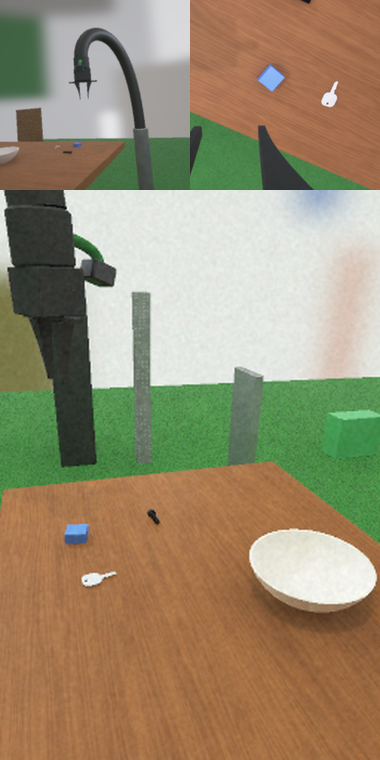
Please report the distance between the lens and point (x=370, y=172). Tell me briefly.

The scene depth at point (x=370, y=172) is 0.432m.

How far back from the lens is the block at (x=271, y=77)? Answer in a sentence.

Seen from the camera, the block at (x=271, y=77) lies at a depth of 0.326m.

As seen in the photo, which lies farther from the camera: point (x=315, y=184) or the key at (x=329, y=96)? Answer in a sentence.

From the camera's viewpoint, the farther of point (x=315, y=184) and the key at (x=329, y=96) is point (x=315, y=184).

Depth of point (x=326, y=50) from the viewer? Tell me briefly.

In this image, the depth of point (x=326, y=50) is roughly 0.344m.

